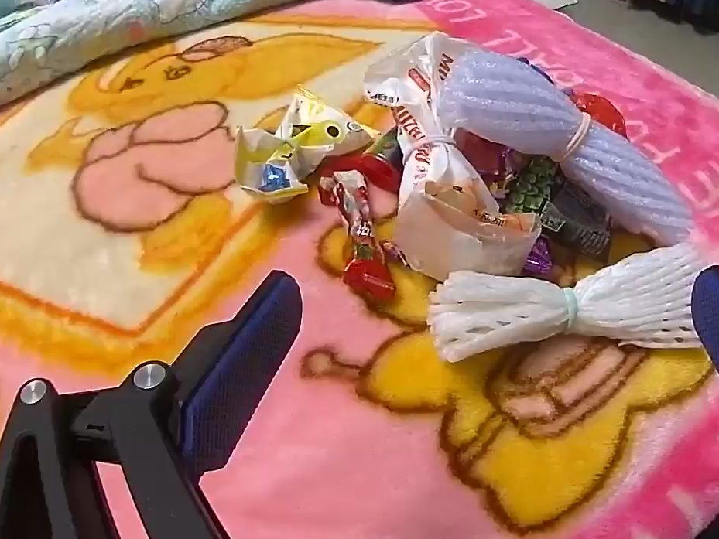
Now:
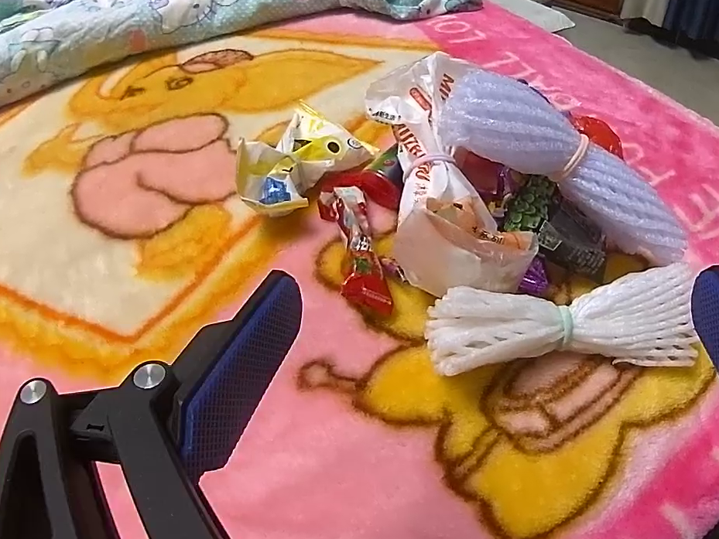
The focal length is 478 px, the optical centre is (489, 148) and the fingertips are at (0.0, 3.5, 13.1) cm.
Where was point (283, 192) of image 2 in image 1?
[283, 179]
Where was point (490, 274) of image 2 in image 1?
[492, 257]
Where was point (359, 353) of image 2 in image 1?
[362, 340]
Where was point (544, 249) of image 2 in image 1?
[547, 230]
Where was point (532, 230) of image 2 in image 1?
[535, 211]
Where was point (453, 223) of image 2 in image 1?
[454, 207]
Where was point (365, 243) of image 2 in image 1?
[366, 228]
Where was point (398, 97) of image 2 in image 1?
[397, 78]
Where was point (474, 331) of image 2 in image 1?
[476, 316]
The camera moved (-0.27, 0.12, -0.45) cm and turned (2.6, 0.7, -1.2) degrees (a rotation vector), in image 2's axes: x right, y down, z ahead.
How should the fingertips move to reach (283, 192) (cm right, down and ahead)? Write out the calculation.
Same point in image 1: (283, 179)
Lens distortion: too large to triangulate
Depth by eye: about 26.2 cm
Right of the camera: about -12.1 cm
Down from the camera: about 2.6 cm
From the fingertips = (right, down, depth) - fingertips = (-12.1, 2.6, 26.2) - (0.0, 3.5, 13.1) = (-12.1, -0.9, 13.1) cm
Between the fingers? no
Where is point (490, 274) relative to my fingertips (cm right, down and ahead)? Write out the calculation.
Same point in image 1: (492, 257)
Lens distortion: small
Without the rotation = (492, 257) rotated by (-2.6, -0.7, 1.2) degrees = (484, 280)
Shift in x = 484 - 490 = -6 px, too small to triangulate
Depth by eye: about 22.2 cm
Right of the camera: about 0.1 cm
Down from the camera: about 6.0 cm
From the fingertips = (right, down, depth) - fingertips = (0.1, 6.0, 22.2) - (0.0, 3.5, 13.1) = (0.1, 2.5, 9.1) cm
Between the fingers? no
